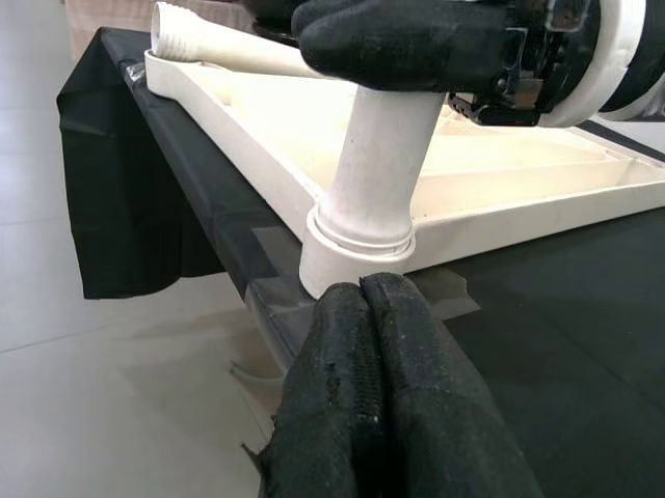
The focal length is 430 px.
From the camera's point of view, how much farther is the socket @ (357, 264) than pixel (611, 65)? Give it in centimetres. Leave out the unit.
6.0
From the camera's point of view, how much farther is pixel (284, 322) than pixel (324, 357)? Give it in centimetres. Leave out the unit.
13.8
From the camera's point of view, how much farther is pixel (640, 368) than pixel (543, 63)? Give it in centimetres. Leave out the unit.
9.4
How far off is the socket @ (357, 264) from pixel (284, 322)? Give it in centimetres. Leave out the unit.
4.6
